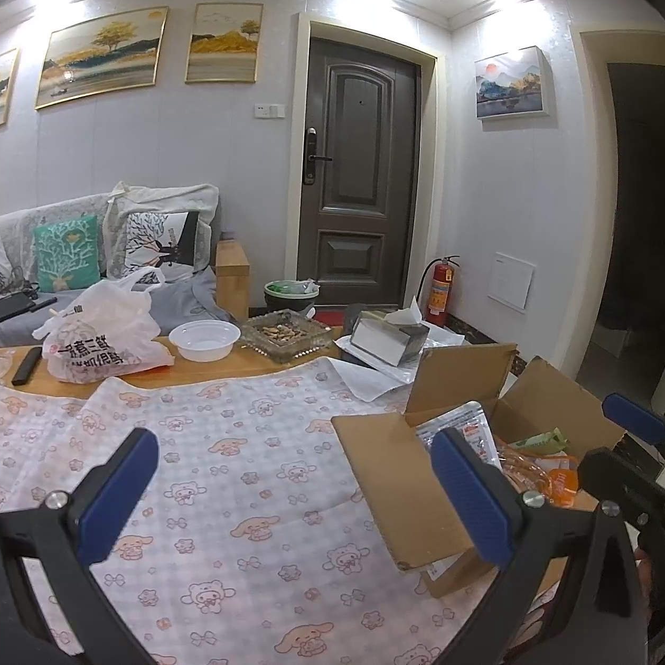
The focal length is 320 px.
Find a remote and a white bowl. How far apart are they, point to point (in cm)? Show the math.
Remote: pixel (26, 366), depth ≈ 50.0 cm
White bowl: pixel (203, 340), depth ≈ 62.3 cm
Gap in the image plane ≈ 38.3 cm
Depth gap = 62.3 − 50.0 = 12.3 cm
Distance = √(gap in the image plane² + depth gap²) = √(38.3² + 12.3²) = 40.2 cm
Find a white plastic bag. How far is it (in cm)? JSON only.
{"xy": [106, 343], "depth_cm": 44.7}
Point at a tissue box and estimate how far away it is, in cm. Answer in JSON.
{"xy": [389, 337], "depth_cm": 53.6}
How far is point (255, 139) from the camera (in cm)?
157.9
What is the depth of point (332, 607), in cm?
20.7
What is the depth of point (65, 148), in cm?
128.1
